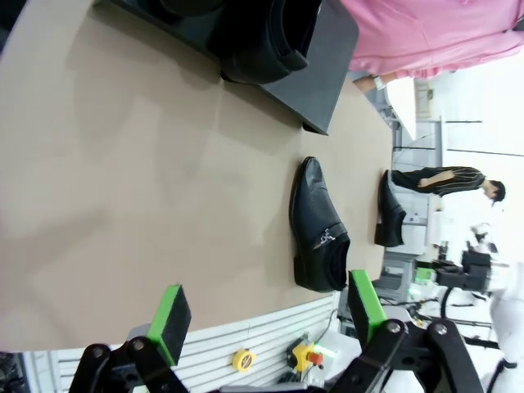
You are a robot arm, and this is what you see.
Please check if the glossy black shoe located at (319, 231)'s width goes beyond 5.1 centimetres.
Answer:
yes
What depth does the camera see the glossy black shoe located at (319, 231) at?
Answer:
approx. 54.7 centimetres
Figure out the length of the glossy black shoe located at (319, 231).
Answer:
approx. 26.7 centimetres
